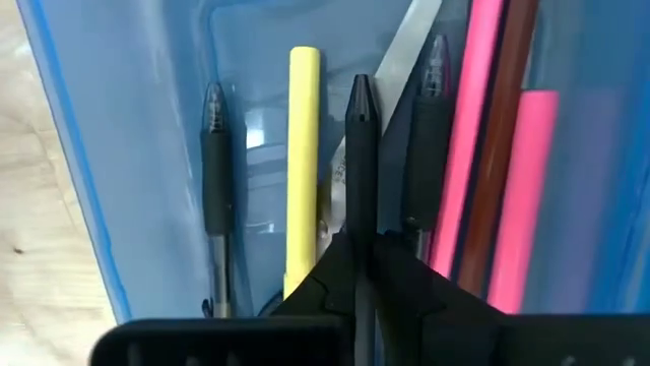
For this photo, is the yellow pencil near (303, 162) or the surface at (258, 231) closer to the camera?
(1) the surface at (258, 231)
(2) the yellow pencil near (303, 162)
2

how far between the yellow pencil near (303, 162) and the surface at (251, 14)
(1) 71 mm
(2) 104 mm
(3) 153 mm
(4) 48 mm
4

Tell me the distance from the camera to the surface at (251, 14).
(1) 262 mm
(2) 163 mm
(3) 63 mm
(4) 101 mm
4

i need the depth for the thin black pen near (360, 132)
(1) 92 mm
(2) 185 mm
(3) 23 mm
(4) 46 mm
1

